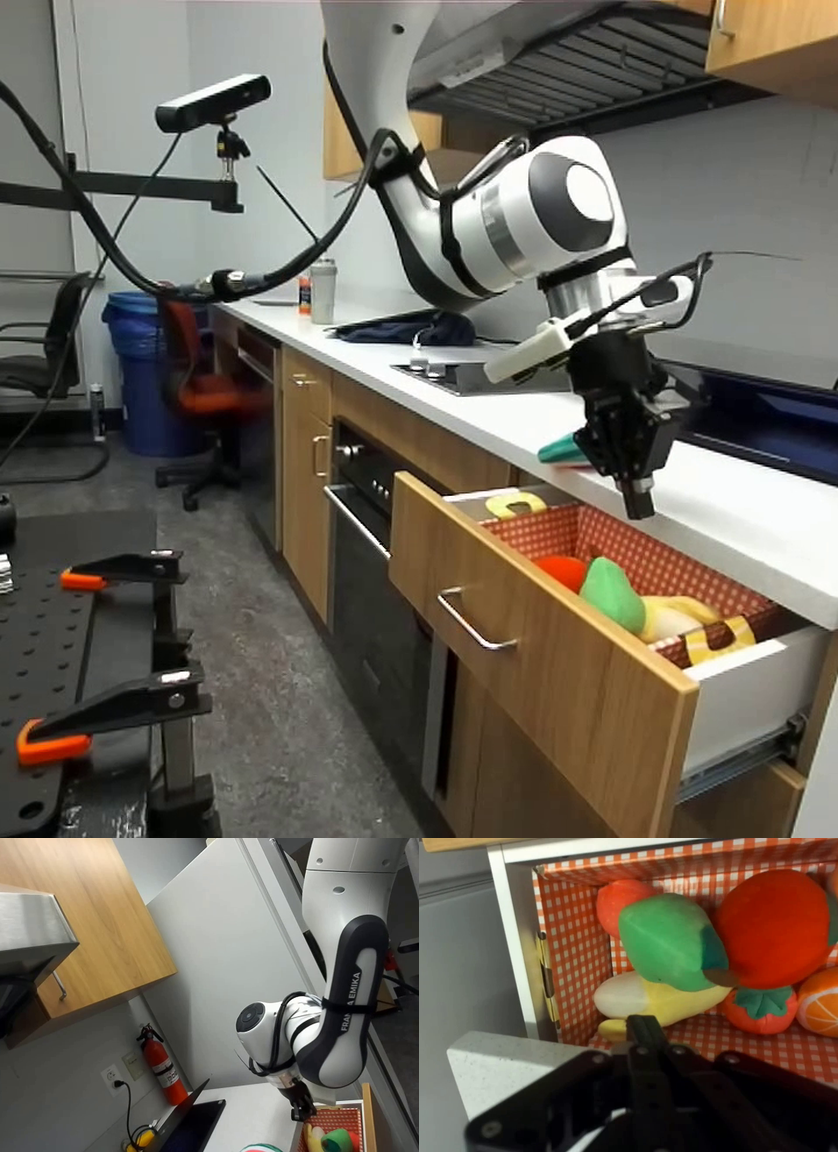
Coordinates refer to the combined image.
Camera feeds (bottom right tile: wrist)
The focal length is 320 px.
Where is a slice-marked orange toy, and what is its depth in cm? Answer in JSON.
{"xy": [835, 1005], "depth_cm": 23.5}
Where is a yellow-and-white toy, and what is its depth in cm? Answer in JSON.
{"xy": [681, 1004], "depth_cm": 26.6}
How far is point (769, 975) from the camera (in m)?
0.21
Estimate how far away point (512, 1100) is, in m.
0.10
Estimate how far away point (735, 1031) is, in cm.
29.0
